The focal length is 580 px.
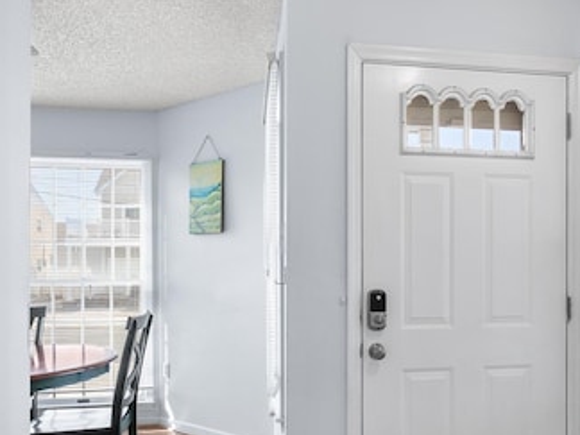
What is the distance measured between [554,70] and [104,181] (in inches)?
141

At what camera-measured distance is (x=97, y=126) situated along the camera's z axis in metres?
4.89

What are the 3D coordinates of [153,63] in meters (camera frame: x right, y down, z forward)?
(-0.82, -0.93, 3.85)

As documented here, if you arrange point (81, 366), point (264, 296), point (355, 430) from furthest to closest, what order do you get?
point (264, 296) > point (81, 366) > point (355, 430)

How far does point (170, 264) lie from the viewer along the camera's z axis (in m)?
4.74

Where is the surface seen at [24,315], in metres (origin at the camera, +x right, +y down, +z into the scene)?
(-0.61, 0.24, 1.42)

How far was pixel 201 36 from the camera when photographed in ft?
11.2

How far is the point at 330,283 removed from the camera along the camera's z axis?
237 centimetres

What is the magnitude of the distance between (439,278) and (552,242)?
21.1 inches

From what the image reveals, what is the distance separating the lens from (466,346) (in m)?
2.38

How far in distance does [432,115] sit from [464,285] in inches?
29.2

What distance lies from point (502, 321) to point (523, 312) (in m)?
0.11

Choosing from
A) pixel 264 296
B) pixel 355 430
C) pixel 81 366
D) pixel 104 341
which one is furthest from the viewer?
pixel 104 341

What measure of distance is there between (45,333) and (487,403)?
361 cm

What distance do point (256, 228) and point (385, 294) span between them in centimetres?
192

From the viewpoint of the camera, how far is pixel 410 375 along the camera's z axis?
2358 mm

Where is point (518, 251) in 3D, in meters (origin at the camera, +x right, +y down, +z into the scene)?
(0.99, 0.15, 2.42)

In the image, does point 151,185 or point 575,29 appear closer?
point 575,29

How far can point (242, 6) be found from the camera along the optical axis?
3010 millimetres

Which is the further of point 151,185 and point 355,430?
point 151,185

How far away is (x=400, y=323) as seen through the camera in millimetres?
2374

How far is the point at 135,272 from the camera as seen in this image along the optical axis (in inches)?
191

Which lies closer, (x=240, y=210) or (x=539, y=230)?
(x=539, y=230)
